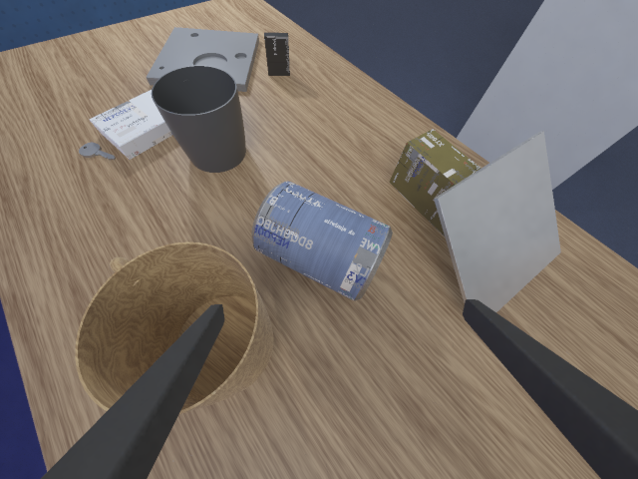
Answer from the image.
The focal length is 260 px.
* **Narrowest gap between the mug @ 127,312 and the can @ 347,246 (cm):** 3.5
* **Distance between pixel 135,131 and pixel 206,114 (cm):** 13.6
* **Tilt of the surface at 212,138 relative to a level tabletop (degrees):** 87
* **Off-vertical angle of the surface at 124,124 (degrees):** 90
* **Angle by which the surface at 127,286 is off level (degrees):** 90
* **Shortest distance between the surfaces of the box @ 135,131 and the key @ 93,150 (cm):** 0.9
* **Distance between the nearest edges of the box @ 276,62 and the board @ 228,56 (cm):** 2.7
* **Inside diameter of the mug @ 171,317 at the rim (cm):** 8.6
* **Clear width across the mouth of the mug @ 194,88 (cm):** 8.0
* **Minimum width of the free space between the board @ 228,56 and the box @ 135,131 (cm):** 3.8
